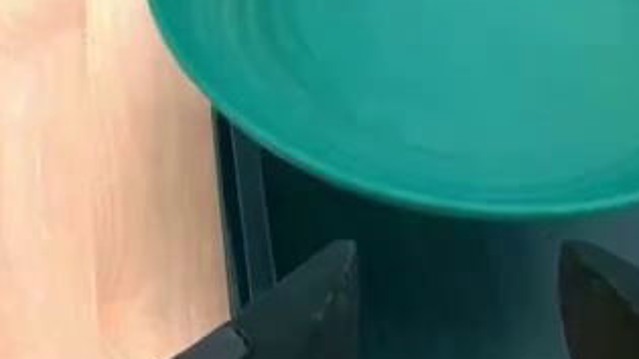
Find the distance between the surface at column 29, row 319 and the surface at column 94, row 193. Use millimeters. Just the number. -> 64
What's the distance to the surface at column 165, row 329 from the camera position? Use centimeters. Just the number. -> 29.7
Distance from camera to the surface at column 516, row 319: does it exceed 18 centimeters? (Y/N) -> Y
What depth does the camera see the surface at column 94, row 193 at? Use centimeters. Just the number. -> 32.9
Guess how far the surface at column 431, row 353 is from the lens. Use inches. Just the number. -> 11.6
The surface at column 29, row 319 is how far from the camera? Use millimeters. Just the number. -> 296
